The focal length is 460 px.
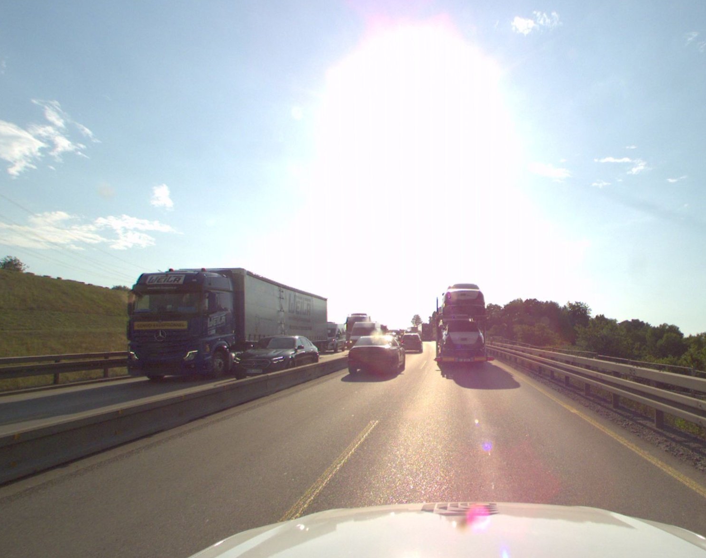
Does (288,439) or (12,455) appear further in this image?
(288,439)

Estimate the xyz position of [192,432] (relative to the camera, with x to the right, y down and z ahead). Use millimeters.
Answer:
(-2454, 2409, 7790)

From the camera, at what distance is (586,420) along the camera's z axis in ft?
22.7

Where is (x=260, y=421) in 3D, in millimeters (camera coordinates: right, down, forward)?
(-1544, 2449, 8296)

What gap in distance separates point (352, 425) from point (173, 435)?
2644 millimetres

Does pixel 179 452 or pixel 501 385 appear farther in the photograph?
pixel 501 385

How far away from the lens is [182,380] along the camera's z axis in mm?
16944

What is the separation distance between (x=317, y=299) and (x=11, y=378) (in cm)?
1755

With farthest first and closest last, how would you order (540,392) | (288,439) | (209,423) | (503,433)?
(540,392) > (209,423) > (288,439) > (503,433)

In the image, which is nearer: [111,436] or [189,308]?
[111,436]

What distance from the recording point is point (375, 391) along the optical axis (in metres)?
12.0

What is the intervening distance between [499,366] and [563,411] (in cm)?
1227

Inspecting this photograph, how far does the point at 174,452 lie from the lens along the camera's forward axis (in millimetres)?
6382

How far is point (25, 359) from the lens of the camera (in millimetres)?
14947

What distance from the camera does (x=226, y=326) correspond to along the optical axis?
58.8ft

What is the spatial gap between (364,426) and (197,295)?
12.6 meters

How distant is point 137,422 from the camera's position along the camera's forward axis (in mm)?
7512

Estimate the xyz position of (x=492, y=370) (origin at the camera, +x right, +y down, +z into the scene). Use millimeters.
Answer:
(5657, 3646, 17723)

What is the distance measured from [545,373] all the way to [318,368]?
8.33 meters

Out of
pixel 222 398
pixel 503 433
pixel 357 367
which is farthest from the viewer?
pixel 357 367

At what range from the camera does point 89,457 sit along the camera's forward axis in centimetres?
642

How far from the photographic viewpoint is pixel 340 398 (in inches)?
441

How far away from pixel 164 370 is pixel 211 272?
387 cm
